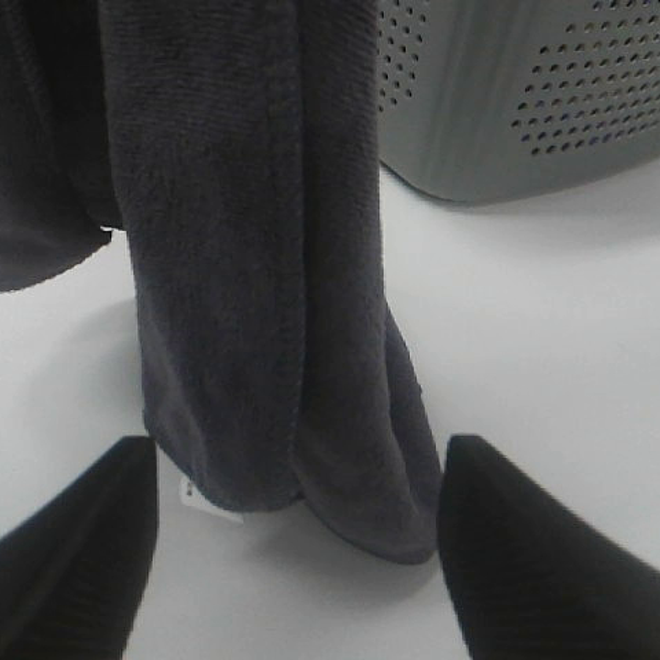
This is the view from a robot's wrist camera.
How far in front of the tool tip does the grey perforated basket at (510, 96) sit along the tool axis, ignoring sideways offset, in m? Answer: 0.167 m
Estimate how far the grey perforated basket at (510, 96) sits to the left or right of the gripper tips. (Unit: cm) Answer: right: 8.3 cm
